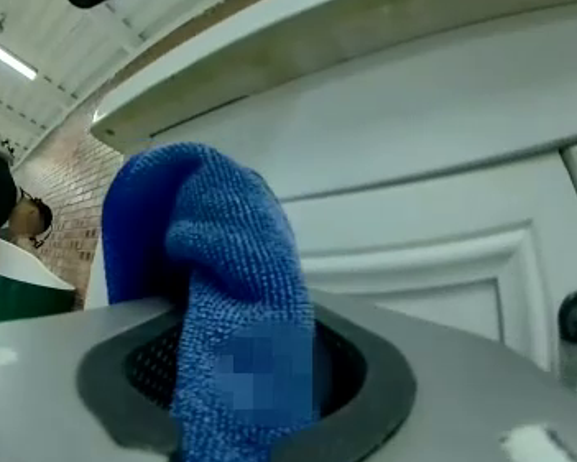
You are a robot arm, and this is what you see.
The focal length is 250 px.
<question>Let me know the depth of pixel <133, 53>. Measure in meters.</question>
<answer>1.67 meters</answer>
<question>camera to pixel <104, 133> distance pls
Measure in meters.</question>
<answer>0.20 meters</answer>
<question>What's the camera depth reading for pixel <91, 20> in meters?</question>
<answer>1.27 meters</answer>
<question>Distance of pixel <196, 17> relative to pixel <281, 306> in meters?</question>
<answer>2.10 meters</answer>
